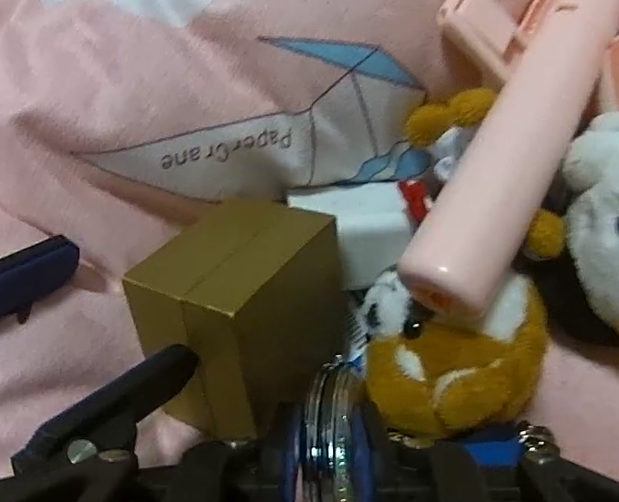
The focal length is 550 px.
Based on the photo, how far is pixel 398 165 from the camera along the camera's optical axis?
21.3 centimetres

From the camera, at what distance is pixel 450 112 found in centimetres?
17.9

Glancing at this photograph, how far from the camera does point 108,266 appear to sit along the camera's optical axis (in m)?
0.190

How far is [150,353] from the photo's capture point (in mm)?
169

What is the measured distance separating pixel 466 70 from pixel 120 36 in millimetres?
124

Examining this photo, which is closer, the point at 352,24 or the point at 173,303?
the point at 173,303

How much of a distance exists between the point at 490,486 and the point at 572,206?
10.7cm

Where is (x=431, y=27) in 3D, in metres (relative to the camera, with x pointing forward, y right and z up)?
(0.184, 0.043, 0.080)

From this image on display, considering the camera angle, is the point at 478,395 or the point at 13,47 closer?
the point at 478,395

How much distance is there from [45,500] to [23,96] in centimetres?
14.8

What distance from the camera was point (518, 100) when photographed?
0.163m

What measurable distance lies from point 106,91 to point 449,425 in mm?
153

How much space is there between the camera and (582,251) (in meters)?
0.155

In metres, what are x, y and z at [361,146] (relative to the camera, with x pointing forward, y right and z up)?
(0.197, 0.018, 0.037)

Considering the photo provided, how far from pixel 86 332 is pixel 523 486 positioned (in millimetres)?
140

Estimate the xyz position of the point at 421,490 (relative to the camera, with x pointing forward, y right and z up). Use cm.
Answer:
(8.6, 1.9, -4.0)

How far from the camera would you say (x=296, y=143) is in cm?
19.0

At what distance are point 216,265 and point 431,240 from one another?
62 millimetres

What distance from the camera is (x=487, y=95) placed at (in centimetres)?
17.7

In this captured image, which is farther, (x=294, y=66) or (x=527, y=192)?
(x=294, y=66)

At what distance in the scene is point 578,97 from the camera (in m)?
0.160
